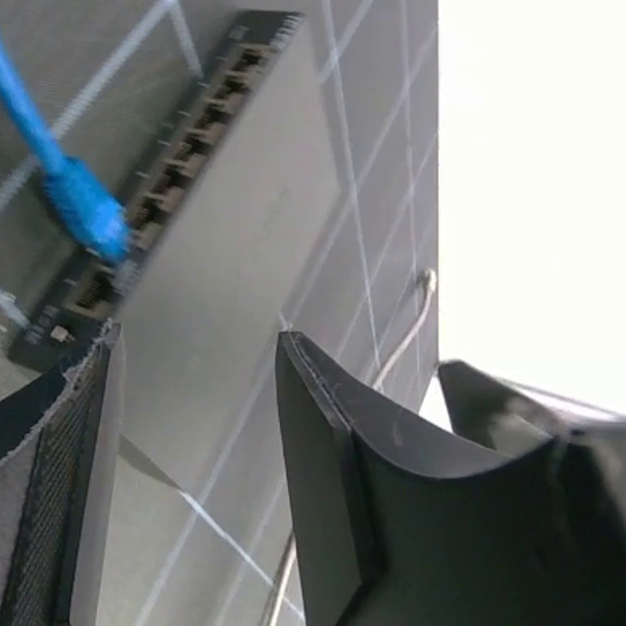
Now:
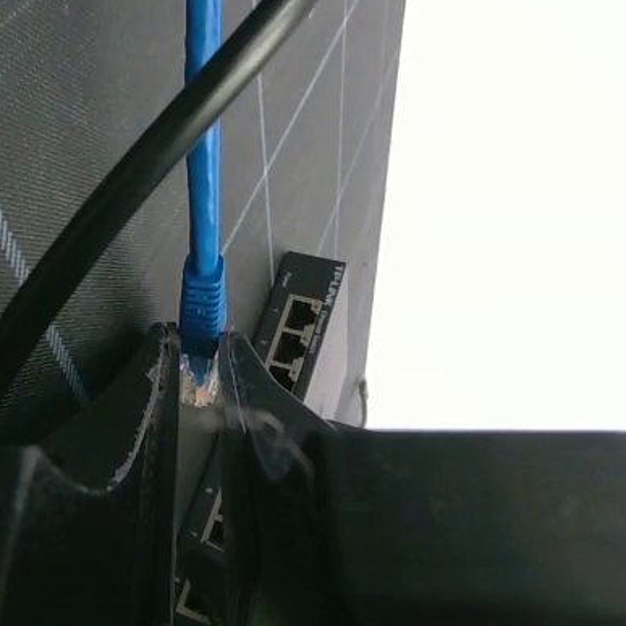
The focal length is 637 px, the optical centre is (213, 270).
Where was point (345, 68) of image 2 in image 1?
out of view
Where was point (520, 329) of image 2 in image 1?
[606, 215]
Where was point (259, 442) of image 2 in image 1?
on the gripper
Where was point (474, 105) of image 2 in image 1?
out of view
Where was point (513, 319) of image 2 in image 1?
[597, 204]
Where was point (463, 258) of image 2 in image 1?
[534, 136]
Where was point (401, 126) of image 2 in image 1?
out of view
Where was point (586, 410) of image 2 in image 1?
out of view
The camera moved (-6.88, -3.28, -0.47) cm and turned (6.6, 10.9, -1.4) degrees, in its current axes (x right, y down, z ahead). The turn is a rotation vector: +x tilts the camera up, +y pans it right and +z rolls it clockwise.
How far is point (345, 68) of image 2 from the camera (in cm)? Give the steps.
Match in image 1: out of view, so can't triangulate
Depth: about 30.2 cm
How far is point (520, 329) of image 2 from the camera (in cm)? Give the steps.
Match in image 1: (606, 215)
Lens distortion: small
Without the rotation = (606, 215) rotated by (-6.6, -10.9, 1.4) degrees = (454, 298)
Parallax in x = 454 - 520 = -66 px
Pixels from centre = 454 - 213 = 241 px
Depth = (focal length * move right - pixels from centre * move ahead) / parallax = (637 * (-6.88) - 241 * (-0.47)) / (-66) = (-4382.56 - (-113.27)) / (-66) = -4269.29 / (-66) = 64.7 cm
